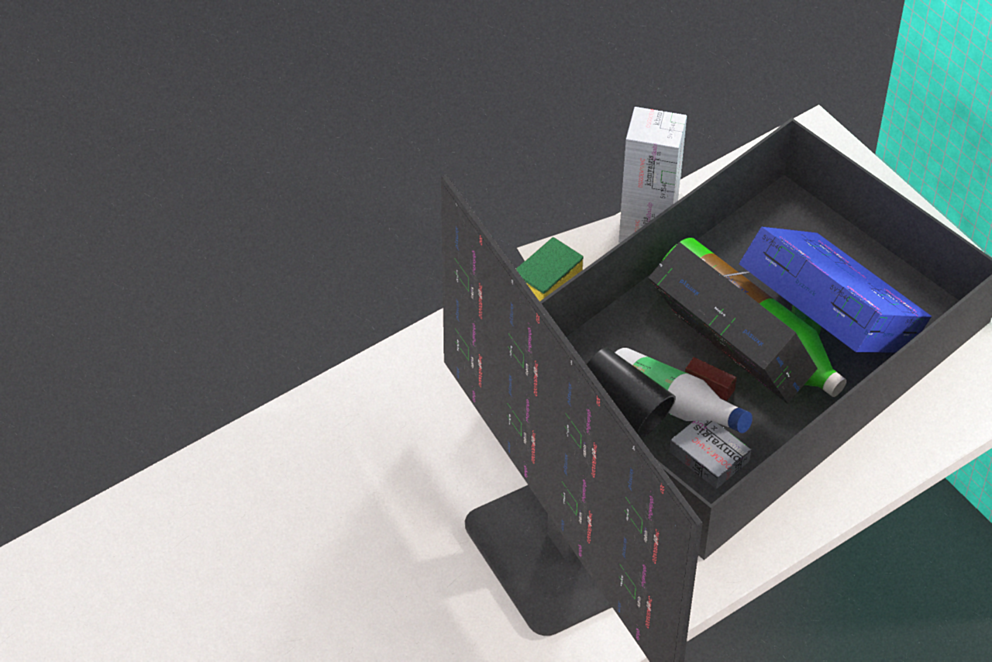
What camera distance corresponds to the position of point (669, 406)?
3.170 meters

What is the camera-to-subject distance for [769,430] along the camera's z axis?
324.2 centimetres

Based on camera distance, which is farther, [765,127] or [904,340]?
[765,127]

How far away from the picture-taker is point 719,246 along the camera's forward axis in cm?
345.6

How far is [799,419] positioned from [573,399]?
56.3cm

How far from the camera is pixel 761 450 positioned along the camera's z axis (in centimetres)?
322.0

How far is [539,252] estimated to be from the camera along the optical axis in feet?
11.139

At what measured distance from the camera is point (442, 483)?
3184 millimetres

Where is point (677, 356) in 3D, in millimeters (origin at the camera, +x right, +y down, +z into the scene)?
(257, 36, 3324)

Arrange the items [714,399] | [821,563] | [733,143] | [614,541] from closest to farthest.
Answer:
[614,541] < [714,399] < [821,563] < [733,143]

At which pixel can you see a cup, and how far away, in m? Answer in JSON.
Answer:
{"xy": [632, 391], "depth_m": 3.124}

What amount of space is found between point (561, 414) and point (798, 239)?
2.010 ft

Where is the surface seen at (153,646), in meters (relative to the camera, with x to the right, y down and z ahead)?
(-0.440, 0.406, 3.017)

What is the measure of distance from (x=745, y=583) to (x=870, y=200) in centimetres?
65.8

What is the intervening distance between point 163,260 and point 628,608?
6.006 feet

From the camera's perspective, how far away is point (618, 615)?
2.956 meters

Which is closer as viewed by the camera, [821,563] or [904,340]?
[904,340]

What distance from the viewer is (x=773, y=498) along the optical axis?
3.159 meters
